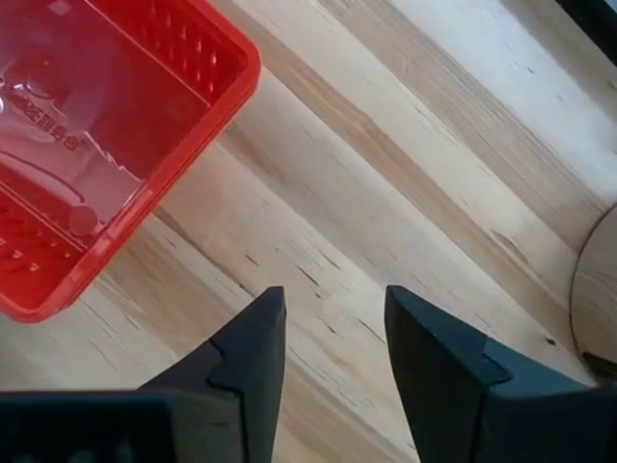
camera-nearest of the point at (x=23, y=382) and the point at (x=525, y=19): The point at (x=23, y=382).
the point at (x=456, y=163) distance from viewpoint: 225 millimeters.
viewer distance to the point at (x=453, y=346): 73 millimeters.
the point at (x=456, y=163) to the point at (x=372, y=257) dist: 69 millimeters.
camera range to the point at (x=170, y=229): 199 millimeters.
